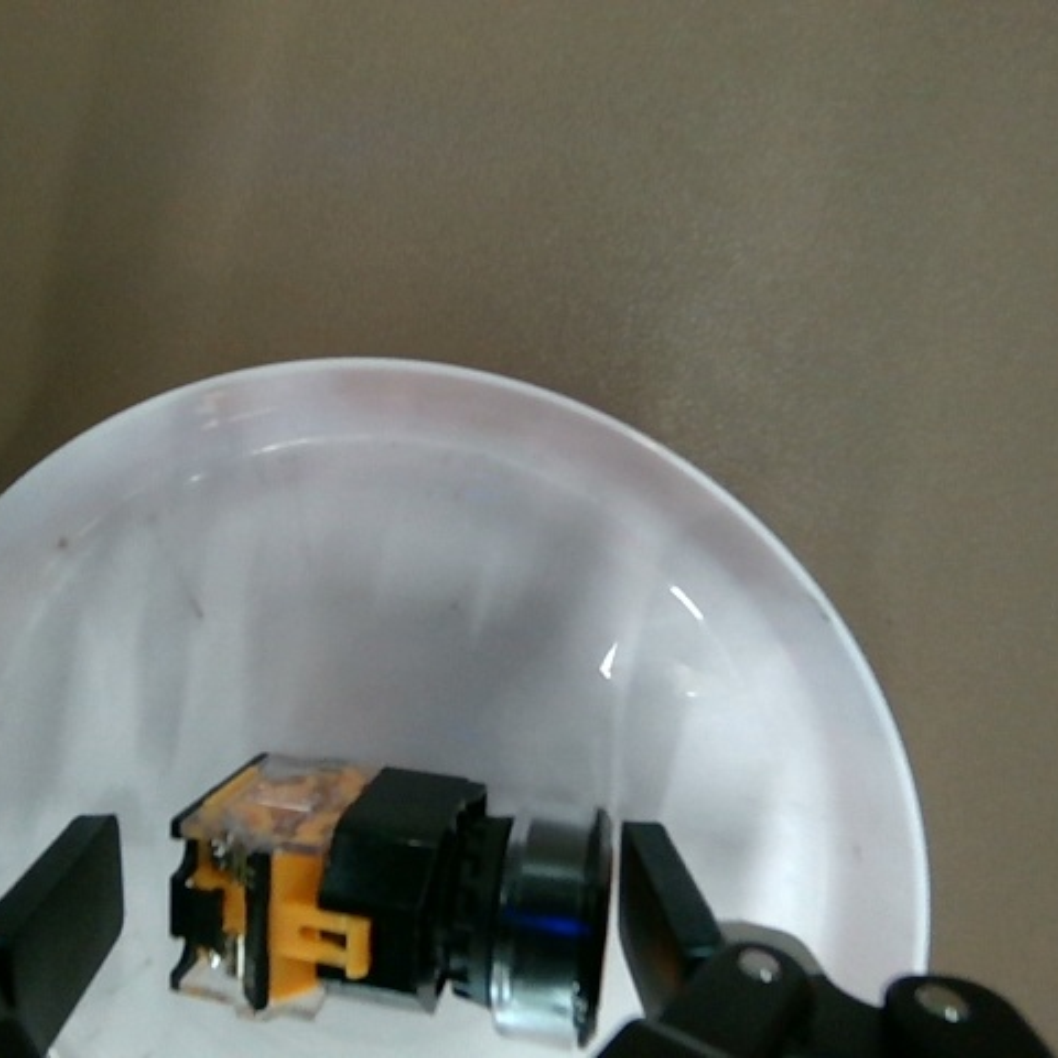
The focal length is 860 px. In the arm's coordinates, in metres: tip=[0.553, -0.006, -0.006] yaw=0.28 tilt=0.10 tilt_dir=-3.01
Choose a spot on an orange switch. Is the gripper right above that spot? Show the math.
Orange switch: pixel (386, 887)
Going straight down, the gripper lands at: (379, 843)
Error right in the picture: about 0.007 m
Error up in the picture: about 0.011 m (measured in the arm's xy plane; from this camera angle, the point appears below the landing spot)
Picture right, in the arm's axes = (cos(yaw), sin(yaw)) = (cos(0.28), sin(0.28)) = (0.961, 0.276)
Picture up, in the arm's axes = (-sin(yaw), cos(yaw)) = (-0.276, 0.961)
Move = error right * picture right + error up * picture up = 0.007 * (0.961, 0.276) + 0.011 * (-0.276, 0.961) = (0.004, 0.013) m
New position = tip + move = (0.553, -0.006) + (0.004, 0.013) = (0.557, 0.007) m
Distance to move = sqrt(0.004^2 + 0.013^2) = 0.014 m
Lined up (within 0.02 m)? 0.014 < 0.02, so yes
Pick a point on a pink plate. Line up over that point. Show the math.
Pink plate: pixel (386, 574)
Going straight down, the gripper lands at: (379, 843)
Error right in the picture: about 0.004 m
Error up in the picture: about 0.053 m
Picture right, in the arm's axes = (cos(yaw), sin(yaw)) = (cos(0.28), sin(0.28)) = (0.961, 0.276)
Picture up, in the arm's axes = (-sin(yaw), cos(yaw)) = (-0.276, 0.961)
Move = error right * picture right + error up * picture up = 0.004 * (0.961, 0.276) + 0.053 * (-0.276, 0.961) = (-0.011, 0.052) m
New position = tip + move = (0.553, -0.006) + (-0.011, 0.052) = (0.542, 0.046) m
Distance to move = sqrt((-0.011)^2 + 0.052^2) = 0.053 m
Lined up before moving (within 0.02 m)? 0.053 >= 0.02, so no
